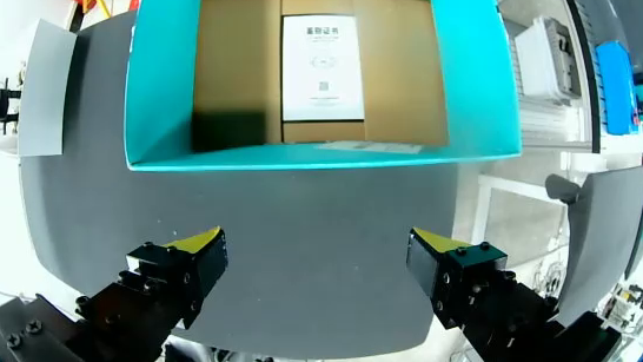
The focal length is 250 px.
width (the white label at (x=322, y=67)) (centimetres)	11
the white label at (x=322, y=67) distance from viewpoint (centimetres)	35
